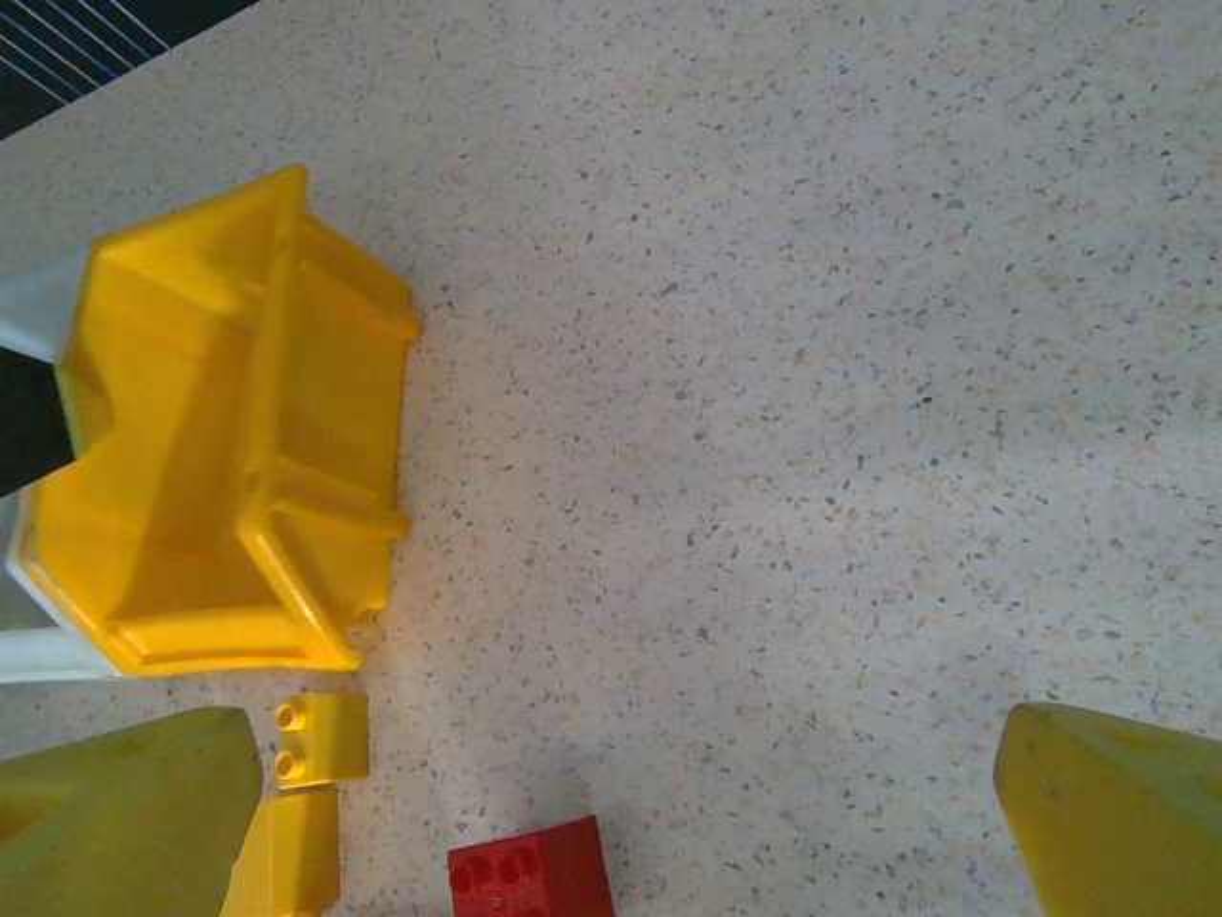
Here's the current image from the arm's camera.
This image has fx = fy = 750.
Please, the length of the yellow bin at (264,530)?
17.8 centimetres
Tell me the distance from the viewpoint to the yellow bin at (264,530).
23.6 centimetres
